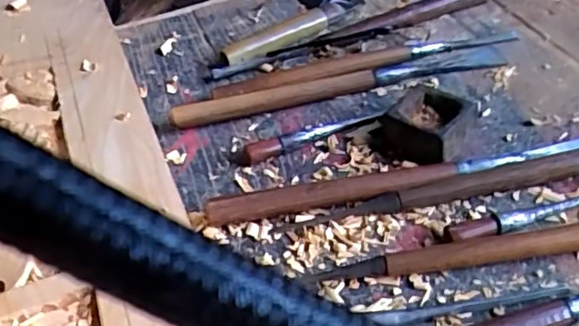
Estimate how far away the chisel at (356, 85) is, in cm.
45.7
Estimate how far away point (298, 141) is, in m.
0.417
